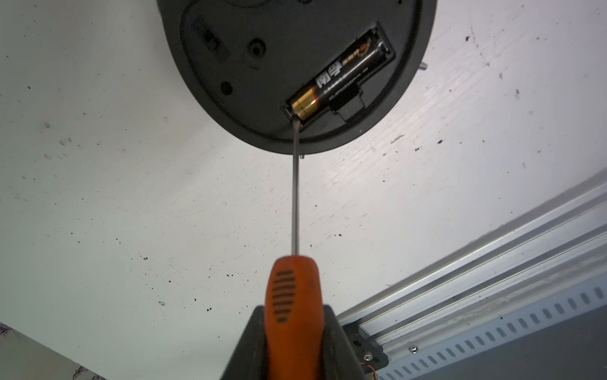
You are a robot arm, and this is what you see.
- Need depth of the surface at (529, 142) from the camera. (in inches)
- About 7.2 in.
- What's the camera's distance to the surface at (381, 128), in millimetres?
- About 181 mm.
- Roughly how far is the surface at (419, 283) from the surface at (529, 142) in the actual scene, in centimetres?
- About 14.4 cm.
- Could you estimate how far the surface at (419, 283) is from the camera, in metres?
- About 0.253 m.
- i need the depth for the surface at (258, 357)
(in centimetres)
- About 7.2 cm.
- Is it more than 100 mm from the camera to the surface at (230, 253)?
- Yes.
